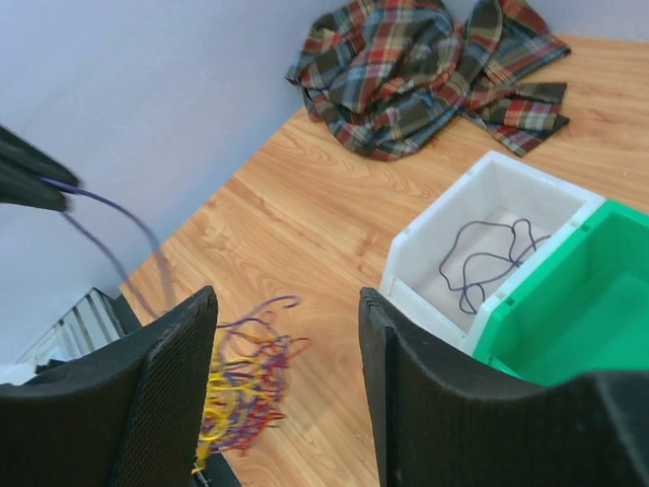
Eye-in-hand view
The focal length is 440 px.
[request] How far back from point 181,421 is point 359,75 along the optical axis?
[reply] About 56.0 centimetres
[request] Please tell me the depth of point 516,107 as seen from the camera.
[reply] About 55.2 centimetres
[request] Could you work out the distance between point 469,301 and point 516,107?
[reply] About 26.9 centimetres
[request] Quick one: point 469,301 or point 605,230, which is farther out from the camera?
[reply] Point 469,301
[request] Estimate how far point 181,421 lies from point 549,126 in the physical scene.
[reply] About 54.3 centimetres
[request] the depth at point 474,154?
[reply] About 56.3 centimetres
